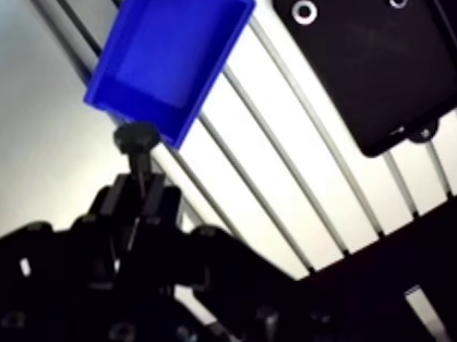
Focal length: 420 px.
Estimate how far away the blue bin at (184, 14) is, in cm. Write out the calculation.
Physical size ~ 10.1 cm
Edges: (114, 23), (217, 75)
Apparent size = sqrt((217 - 114)**2 + (75 - 23)**2) = 115 px
Distance from the camera = focal length * physical size / apparent size = 420 * 10.1 / 115 = 36.9 cm
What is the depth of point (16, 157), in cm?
47.1
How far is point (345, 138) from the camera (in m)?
0.439
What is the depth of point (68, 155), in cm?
46.3
